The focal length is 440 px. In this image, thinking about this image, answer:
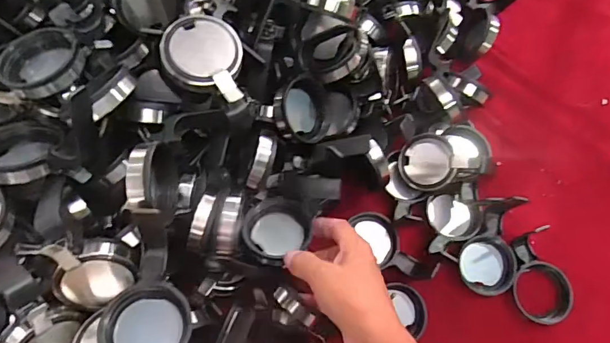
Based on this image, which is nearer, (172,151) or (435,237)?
(172,151)

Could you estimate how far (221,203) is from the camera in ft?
1.39

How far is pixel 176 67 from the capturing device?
1.324ft

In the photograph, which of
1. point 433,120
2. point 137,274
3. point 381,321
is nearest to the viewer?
point 381,321

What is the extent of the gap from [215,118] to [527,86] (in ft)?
1.57

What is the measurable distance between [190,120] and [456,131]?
0.35m

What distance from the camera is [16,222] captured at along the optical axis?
0.39m

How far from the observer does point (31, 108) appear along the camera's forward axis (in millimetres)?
429

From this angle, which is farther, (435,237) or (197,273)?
(435,237)

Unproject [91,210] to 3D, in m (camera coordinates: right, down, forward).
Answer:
(-0.205, 0.037, 0.434)

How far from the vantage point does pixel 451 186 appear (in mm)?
569

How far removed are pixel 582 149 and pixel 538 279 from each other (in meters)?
0.20

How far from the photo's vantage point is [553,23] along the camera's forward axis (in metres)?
0.68

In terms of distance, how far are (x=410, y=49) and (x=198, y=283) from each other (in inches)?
14.99

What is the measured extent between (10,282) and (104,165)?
127 mm

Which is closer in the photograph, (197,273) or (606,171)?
(197,273)

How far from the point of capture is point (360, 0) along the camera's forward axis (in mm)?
517

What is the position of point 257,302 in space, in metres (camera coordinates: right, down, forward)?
(-0.050, 0.139, 0.474)

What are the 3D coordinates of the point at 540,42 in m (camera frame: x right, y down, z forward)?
(0.369, -0.201, 0.681)

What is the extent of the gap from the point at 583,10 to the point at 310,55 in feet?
1.58

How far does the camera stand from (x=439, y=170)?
0.54m

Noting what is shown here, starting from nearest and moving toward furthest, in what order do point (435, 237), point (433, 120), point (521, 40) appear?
point (435, 237) < point (433, 120) < point (521, 40)

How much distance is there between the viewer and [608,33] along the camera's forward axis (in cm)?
67.1
